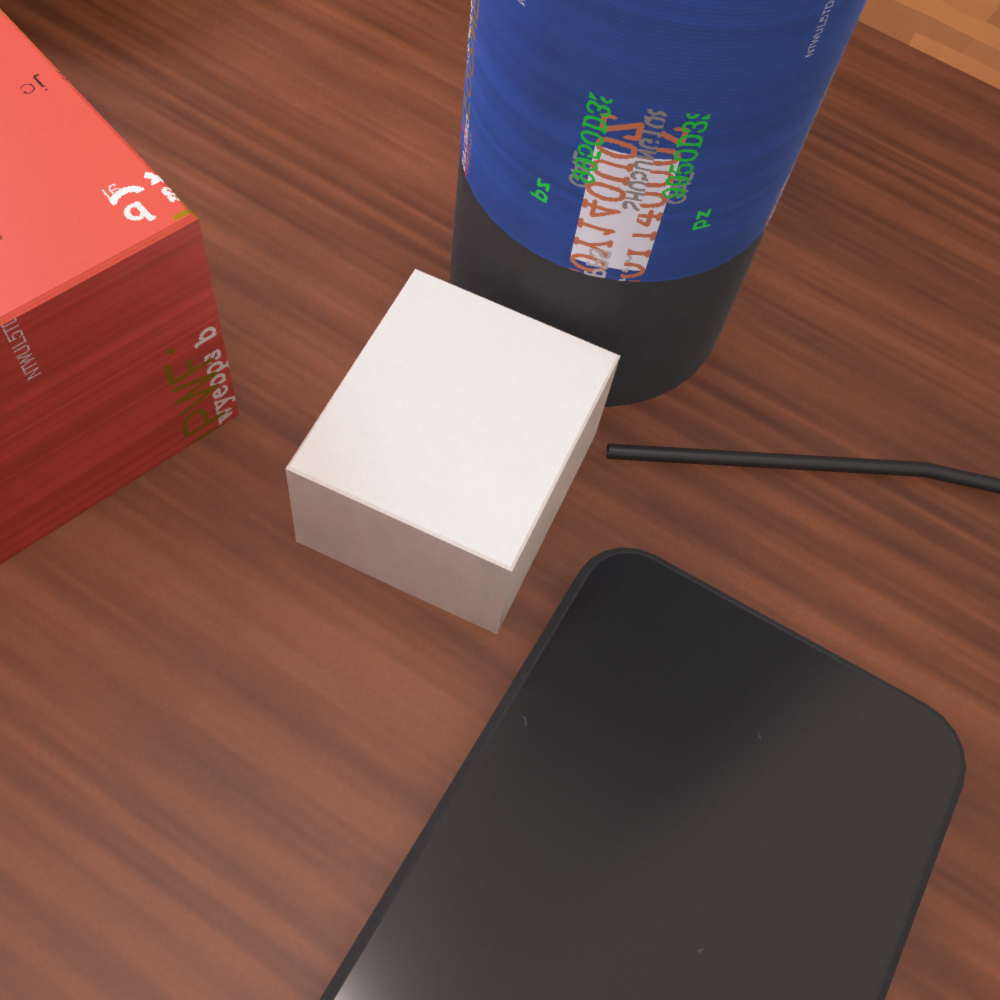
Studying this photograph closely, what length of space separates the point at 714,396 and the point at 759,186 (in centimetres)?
5.9

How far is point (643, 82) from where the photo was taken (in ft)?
0.522

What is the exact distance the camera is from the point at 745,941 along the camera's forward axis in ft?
0.580

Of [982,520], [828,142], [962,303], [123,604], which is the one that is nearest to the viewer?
[123,604]

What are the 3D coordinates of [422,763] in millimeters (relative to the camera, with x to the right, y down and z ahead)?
(-13, 45, 194)

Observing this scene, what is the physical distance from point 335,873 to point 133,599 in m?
0.061

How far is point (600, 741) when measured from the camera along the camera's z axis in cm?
19.0

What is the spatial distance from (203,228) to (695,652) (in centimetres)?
13.8

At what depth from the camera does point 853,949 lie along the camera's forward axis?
0.178 meters

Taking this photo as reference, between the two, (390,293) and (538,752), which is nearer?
(538,752)

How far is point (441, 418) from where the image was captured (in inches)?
7.62

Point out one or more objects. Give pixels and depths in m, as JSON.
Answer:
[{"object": "block", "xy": [449, 448], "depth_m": 0.191}]

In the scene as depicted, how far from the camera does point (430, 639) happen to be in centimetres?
20.4

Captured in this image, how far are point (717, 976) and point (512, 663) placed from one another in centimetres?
6.1

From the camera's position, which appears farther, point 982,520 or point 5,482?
point 982,520

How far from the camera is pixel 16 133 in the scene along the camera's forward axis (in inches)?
6.96

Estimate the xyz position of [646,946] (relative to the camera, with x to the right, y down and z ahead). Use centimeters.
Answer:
(2.3, 6.9, 17.5)

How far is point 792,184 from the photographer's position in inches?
10.49
